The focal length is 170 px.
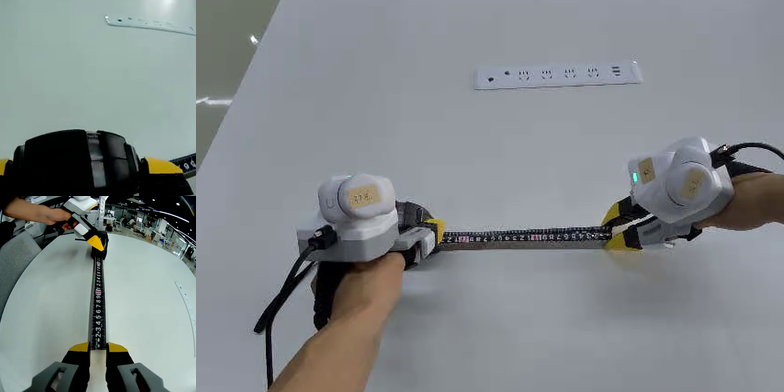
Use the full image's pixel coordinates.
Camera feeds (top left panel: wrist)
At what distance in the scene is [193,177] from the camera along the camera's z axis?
155 mm

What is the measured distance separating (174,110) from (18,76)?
22.0 cm

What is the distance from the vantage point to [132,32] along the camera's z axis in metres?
0.332

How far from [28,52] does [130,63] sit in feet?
0.547

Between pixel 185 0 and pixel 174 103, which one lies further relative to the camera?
pixel 185 0

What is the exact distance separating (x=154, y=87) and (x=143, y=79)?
0.022 metres

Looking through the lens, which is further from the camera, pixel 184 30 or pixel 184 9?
pixel 184 9

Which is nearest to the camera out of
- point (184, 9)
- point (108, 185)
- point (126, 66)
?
point (108, 185)

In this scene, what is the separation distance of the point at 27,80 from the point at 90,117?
0.326ft

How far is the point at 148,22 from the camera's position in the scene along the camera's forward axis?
381mm

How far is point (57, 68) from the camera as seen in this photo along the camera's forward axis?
0.235 metres

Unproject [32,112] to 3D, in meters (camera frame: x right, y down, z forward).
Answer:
(-0.075, 0.018, 0.184)

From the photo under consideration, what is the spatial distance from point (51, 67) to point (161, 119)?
0.551 feet

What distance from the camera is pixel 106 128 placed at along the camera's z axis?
186 millimetres

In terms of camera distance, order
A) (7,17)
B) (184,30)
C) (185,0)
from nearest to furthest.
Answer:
(7,17) < (184,30) < (185,0)

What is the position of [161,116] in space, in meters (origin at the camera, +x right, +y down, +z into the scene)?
(0.082, 0.025, 0.205)

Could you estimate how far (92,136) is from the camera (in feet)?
0.284

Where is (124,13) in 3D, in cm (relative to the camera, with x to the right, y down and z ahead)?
(7.4, -21.7, 39.5)

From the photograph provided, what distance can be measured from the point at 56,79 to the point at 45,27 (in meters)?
0.149

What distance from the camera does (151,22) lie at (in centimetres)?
38.3

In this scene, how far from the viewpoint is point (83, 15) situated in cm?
35.6

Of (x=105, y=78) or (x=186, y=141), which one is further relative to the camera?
(x=105, y=78)

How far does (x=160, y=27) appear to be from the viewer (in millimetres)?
373
